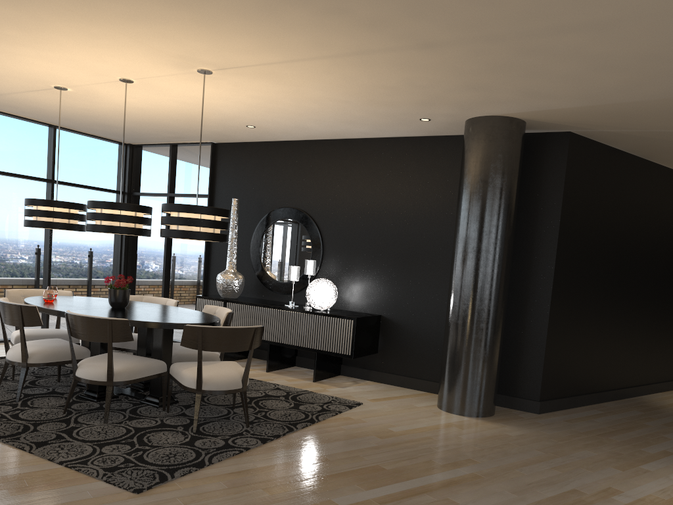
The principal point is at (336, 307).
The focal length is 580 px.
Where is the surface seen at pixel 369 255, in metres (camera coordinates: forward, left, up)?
(6.58, -0.38, 0.60)

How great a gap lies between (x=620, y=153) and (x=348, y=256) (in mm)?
3081

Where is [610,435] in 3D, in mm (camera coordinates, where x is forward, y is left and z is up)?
(5147, -2434, -1131)

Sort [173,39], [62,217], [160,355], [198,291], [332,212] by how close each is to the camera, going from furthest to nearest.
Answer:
[198,291] > [332,212] > [62,217] > [160,355] > [173,39]

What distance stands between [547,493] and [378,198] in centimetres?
382

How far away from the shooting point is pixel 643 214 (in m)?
6.57

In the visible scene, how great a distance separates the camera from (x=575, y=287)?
587 centimetres

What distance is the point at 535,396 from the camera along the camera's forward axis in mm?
5730

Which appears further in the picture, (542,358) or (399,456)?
(542,358)

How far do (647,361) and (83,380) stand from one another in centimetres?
632

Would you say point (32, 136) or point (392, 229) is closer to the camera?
point (392, 229)

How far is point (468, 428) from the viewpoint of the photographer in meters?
5.01

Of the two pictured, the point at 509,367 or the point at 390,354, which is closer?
the point at 509,367

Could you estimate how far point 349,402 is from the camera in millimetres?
5501

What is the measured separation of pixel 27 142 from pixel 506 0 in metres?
6.26

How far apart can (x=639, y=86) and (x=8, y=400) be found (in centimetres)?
531

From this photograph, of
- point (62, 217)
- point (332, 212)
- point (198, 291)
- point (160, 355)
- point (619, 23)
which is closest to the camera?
point (619, 23)

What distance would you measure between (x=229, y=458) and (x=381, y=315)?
10.2ft

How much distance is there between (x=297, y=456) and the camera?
13.0ft

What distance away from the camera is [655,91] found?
4144 millimetres

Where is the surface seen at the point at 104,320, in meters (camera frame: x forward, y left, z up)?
(4.18, 1.67, -0.09)

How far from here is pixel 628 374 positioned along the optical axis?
6.81 meters

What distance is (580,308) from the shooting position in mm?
5972
